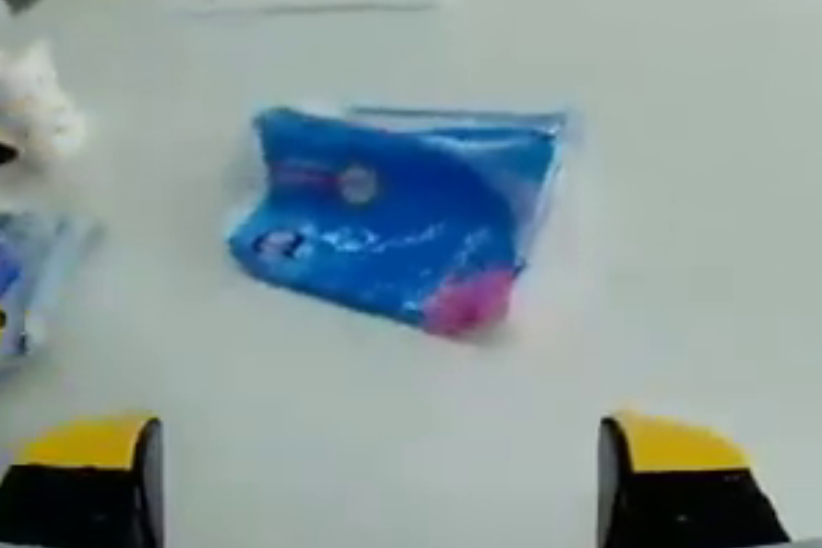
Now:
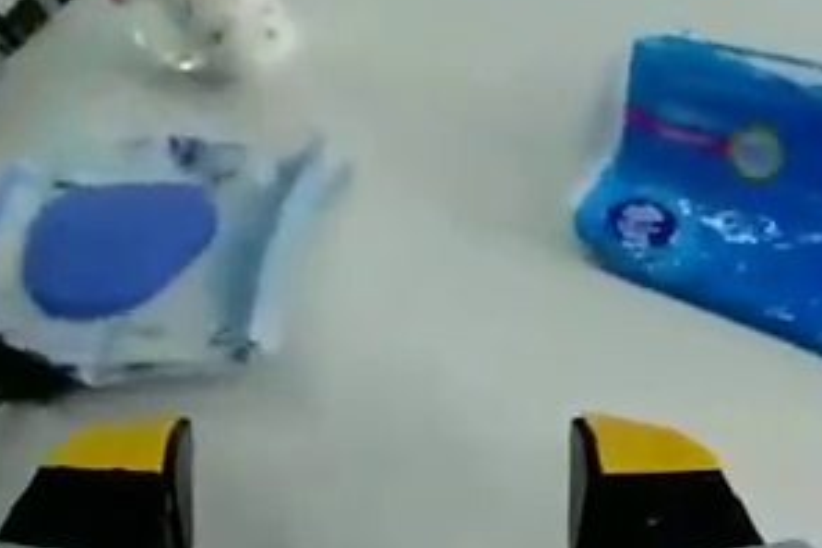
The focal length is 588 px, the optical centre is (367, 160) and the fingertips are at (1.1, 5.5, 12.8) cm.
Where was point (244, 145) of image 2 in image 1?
[38, 214]
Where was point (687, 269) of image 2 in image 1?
[306, 273]
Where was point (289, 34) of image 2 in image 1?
[79, 127]
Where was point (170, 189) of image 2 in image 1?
out of view
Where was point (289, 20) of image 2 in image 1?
[79, 116]
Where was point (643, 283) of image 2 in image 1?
[280, 287]
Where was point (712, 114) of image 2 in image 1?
[326, 160]
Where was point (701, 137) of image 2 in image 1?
[318, 177]
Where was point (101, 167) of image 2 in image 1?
out of view
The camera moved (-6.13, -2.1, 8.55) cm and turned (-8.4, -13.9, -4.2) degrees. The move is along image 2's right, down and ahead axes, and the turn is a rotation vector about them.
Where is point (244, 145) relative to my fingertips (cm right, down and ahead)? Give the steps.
Same point in image 1: (38, 214)
Lens distortion: too large to triangulate
Estimated depth: about 26.1 cm
Right of the camera = (x - centre x) * depth / focal length = (244 - 367) * 26.1 / 588 = -5.5 cm
Down from the camera = (y - centre y) * depth / focal length = (145 - 160) * 26.1 / 588 = -0.7 cm
Offset = (right, down, depth) - fingertips = (-5.5, -0.7, 26.1) - (1.1, 5.5, 12.8) = (-6.6, -6.2, 13.3) cm
If I closed now, would that point be between the fingertips? no
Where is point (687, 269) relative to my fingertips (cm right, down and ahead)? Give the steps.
Same point in image 1: (306, 273)
Lens distortion: too large to triangulate
Estimated depth: about 14.8 cm
Right of the camera: about 9.1 cm
Down from the camera: about 3.1 cm
Offset = (right, down, depth) - fingertips = (9.1, 3.1, 14.8) - (1.1, 5.5, 12.8) = (8.0, -2.4, 2.0) cm
If I closed now, would that point be between the fingertips? no
